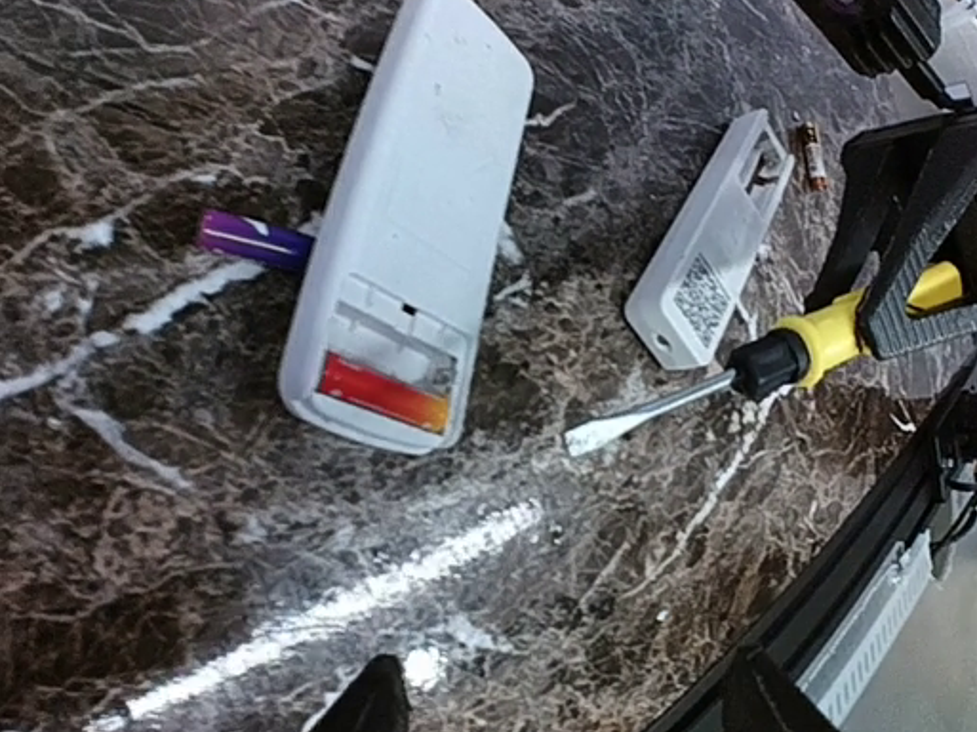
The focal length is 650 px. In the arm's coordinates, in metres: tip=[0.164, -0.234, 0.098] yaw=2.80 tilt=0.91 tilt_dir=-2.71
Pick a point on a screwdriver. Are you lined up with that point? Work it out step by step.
Screwdriver: pixel (812, 344)
Where the gripper would land if lowered vertically: (336, 584)
Error right in the picture ≈ 0.085 m
Error up in the picture ≈ 0.061 m
Picture right, in the arm's axes = (cos(yaw), sin(yaw)) = (cos(2.80), sin(2.80)) = (-0.942, 0.335)
Picture up, in the arm's axes = (-sin(yaw), cos(yaw)) = (-0.335, -0.942)
Move = error right · picture right + error up · picture up = 0.085 · (-0.942, 0.335) + 0.061 · (-0.335, -0.942) = (-0.101, -0.029) m
New position = tip + move = (0.164, -0.234) + (-0.101, -0.029) = (0.063, -0.263) m
Length of the move = √((-0.101)² + (-0.029)²) = 0.105 m
Lined up (within 0.02 m)? 0.105 ≥ 0.02, so no
